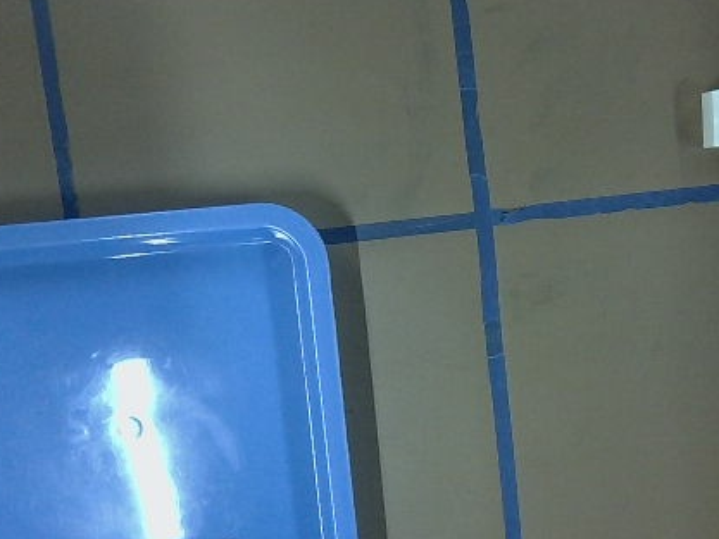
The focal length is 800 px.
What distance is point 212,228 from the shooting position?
1.505 ft

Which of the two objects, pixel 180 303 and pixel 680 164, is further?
pixel 180 303

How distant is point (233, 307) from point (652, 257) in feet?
0.83

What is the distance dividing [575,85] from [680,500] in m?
0.26

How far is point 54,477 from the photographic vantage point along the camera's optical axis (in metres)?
0.52

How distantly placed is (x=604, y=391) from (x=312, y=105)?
24.6 centimetres

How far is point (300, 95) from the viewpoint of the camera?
0.47 metres

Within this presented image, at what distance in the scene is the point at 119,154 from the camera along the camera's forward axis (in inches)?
19.33

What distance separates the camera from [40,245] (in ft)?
1.54

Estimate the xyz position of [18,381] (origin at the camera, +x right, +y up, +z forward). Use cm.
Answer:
(-21.1, -6.9, 51.4)

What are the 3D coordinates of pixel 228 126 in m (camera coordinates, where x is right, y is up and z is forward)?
(-0.077, 0.085, 0.482)

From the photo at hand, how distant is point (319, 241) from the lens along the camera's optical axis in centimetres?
45.3

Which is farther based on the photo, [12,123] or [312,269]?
[12,123]

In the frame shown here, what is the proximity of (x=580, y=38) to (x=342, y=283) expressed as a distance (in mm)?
200

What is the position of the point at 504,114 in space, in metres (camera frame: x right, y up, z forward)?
(0.085, 0.091, 0.465)

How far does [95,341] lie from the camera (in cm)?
50.6

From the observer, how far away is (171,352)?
0.50m

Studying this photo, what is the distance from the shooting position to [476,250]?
476mm

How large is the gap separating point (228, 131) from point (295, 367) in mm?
148

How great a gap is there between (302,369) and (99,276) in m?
0.14

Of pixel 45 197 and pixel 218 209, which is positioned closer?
pixel 218 209
